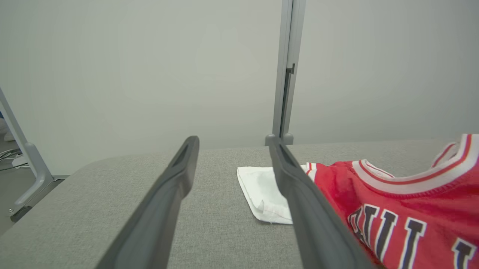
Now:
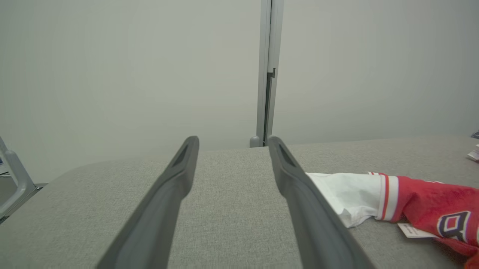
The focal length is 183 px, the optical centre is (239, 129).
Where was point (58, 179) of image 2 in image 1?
[78, 173]
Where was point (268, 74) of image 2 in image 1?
[287, 70]
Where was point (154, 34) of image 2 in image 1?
[172, 29]
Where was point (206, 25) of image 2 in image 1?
[225, 19]
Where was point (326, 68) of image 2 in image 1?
[348, 65]
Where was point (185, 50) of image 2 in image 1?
[203, 45]
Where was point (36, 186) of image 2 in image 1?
[54, 177]
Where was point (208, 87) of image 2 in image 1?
[225, 83]
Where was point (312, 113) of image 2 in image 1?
[331, 111]
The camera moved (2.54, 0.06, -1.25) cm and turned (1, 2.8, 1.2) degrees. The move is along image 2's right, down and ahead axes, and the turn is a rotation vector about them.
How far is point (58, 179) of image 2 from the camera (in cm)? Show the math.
In image 1: (78, 173)
Lens distortion: too large to triangulate
Depth by eye ≈ 36.4 cm
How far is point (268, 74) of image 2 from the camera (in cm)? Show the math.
In image 1: (287, 70)
Lens distortion: small
Without the rotation = (287, 70) rotated by (-1, -2.8, -1.2) degrees = (276, 73)
Shift in x = 276 - 268 = 8 px, too small to triangulate
Depth by eye ≈ 64.1 cm
